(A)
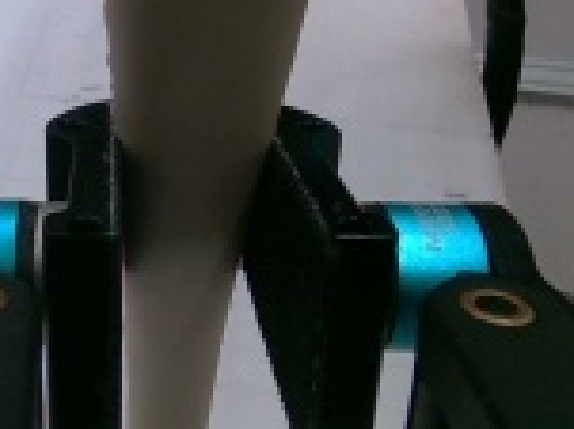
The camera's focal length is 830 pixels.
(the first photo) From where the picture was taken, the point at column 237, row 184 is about 9.1 cm away.
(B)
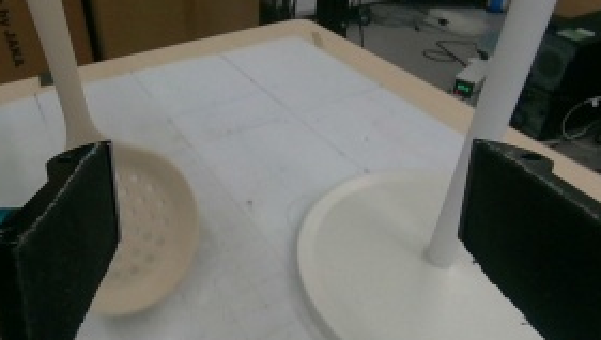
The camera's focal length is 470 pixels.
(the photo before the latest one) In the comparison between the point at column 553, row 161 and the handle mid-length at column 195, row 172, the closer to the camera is the handle mid-length at column 195, row 172.
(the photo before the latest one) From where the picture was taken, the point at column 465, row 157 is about 44.0 cm away.
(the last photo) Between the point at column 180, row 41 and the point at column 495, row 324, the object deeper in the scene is the point at column 180, row 41.
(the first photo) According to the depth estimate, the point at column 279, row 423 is 33.7 cm from the camera.
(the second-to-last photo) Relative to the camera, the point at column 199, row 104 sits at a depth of 8.0 cm.
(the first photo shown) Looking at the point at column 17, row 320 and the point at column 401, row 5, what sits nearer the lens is the point at column 17, row 320.
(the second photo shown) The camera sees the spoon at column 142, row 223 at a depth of 30.7 cm.
